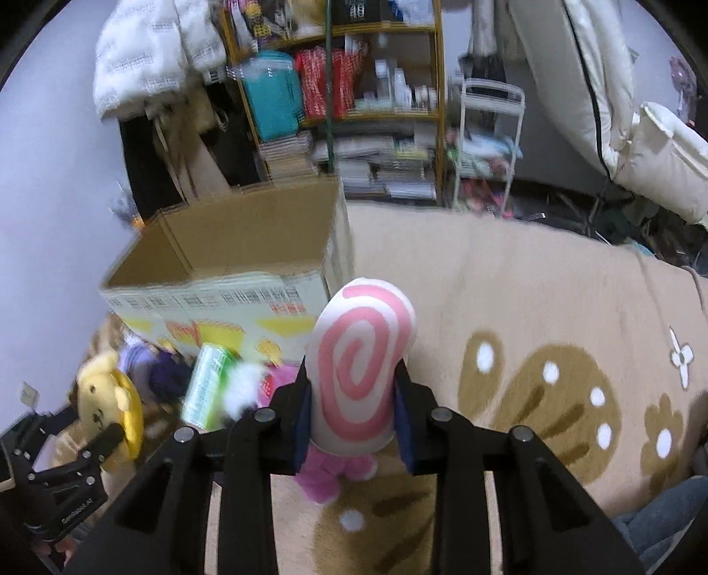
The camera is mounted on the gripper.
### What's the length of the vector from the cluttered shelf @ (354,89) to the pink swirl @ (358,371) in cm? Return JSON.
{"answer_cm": 98.4}

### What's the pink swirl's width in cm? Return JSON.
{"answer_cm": 3.3}

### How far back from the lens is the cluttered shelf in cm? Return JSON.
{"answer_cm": 75.0}

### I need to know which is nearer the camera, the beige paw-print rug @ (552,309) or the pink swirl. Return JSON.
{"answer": "pink swirl"}

